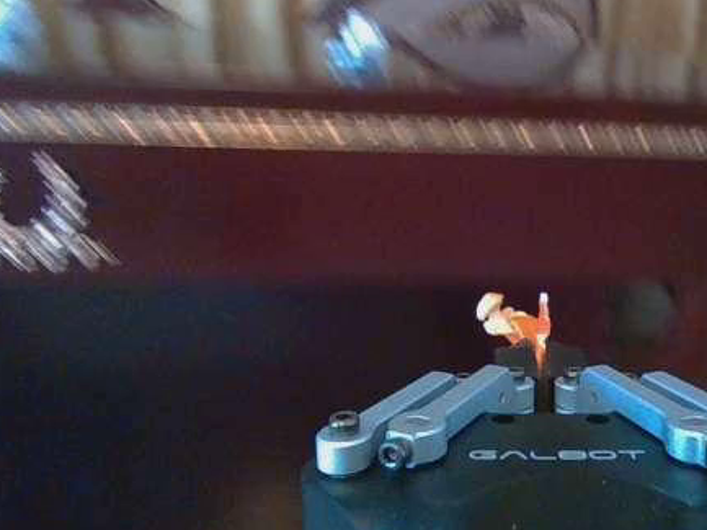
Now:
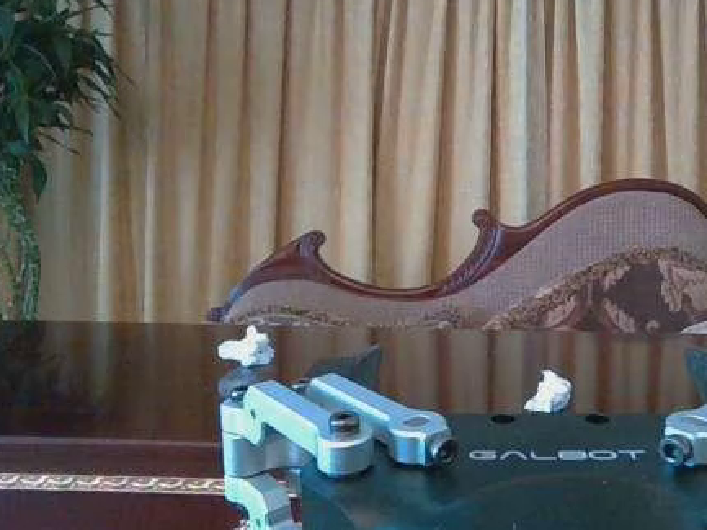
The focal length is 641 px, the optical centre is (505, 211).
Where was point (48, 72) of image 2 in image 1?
out of view
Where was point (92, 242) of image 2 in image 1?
out of view
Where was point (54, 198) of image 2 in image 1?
out of view
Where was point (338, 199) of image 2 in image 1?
out of view
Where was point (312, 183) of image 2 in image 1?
out of view
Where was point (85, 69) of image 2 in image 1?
out of view
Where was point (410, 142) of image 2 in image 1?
out of view
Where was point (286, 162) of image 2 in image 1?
out of view
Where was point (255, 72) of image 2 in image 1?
out of view
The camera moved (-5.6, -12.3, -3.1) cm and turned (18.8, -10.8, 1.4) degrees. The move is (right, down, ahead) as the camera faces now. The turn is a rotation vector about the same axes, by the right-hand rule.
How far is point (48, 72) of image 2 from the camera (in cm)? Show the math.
Same point in image 1: out of view, so can't triangulate
Depth by eye ≈ 198.2 cm
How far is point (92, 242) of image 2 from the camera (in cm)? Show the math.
Same point in image 1: out of view, so can't triangulate
Depth by eye ≈ 260.6 cm
